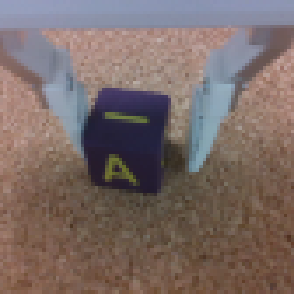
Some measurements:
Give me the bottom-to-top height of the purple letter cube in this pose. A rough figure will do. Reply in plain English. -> It stands 37 millimetres high.
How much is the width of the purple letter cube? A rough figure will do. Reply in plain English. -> About 33 millimetres, judging by the image.
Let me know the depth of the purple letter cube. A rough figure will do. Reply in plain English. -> 158 millimetres.
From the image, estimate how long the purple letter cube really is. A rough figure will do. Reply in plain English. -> I'd put the purple letter cube at 46 millimetres.
